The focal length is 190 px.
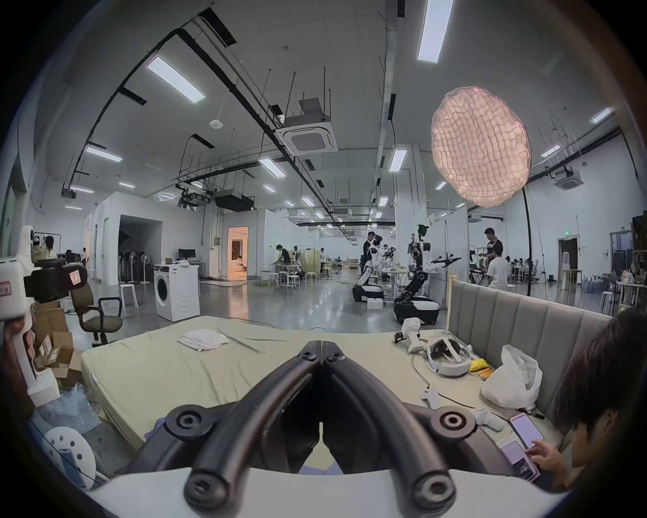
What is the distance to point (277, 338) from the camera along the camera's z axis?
3.658 feet

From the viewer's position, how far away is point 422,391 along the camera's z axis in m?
0.555

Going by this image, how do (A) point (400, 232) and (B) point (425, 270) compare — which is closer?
(B) point (425, 270)

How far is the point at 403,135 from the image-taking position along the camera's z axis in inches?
205.93

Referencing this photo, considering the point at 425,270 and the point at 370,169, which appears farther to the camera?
the point at 370,169

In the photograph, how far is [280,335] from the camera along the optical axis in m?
1.174

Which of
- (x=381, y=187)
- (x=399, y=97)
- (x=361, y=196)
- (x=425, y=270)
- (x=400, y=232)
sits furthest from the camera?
(x=361, y=196)

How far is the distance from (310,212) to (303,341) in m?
7.513

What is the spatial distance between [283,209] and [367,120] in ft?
16.556

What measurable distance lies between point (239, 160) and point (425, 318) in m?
7.813

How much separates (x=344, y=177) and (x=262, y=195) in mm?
3729

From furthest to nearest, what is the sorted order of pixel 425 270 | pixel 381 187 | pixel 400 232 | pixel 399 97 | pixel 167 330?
1. pixel 381 187
2. pixel 400 232
3. pixel 399 97
4. pixel 425 270
5. pixel 167 330

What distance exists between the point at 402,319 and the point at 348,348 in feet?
6.420

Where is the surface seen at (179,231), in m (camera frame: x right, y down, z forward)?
(-5.748, -1.109, 6.190)

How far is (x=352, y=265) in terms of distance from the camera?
7743 mm

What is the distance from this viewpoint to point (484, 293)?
0.736 metres

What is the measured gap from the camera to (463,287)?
957 millimetres

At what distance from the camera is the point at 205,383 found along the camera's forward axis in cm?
56.0

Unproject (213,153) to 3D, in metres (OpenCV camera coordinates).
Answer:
(-4.371, -4.194, 6.068)

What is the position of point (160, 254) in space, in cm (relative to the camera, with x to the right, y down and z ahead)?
(-592.1, -17.8, 532.6)

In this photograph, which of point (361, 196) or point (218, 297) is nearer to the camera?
point (218, 297)

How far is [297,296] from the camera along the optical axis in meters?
4.829

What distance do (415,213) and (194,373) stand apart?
262.26 inches
